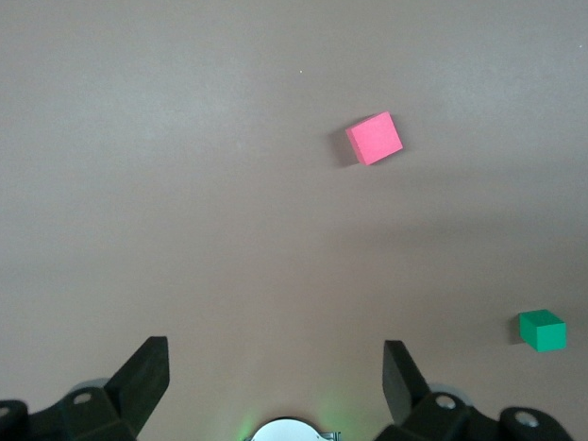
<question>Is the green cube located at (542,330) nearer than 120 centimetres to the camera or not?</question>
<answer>Yes</answer>
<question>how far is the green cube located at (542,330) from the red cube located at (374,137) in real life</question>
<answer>Around 44.1 centimetres, point to point.</answer>
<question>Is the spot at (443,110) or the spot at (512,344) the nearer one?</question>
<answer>The spot at (443,110), I think.</answer>
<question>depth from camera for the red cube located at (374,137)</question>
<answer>It's roughly 53.2 centimetres from the lens.</answer>
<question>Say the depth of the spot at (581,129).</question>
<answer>Looks like 58.5 centimetres.</answer>
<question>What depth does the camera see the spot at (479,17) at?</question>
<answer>That's 54.9 centimetres.</answer>
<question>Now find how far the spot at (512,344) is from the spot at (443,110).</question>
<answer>My estimate is 45.1 centimetres.</answer>
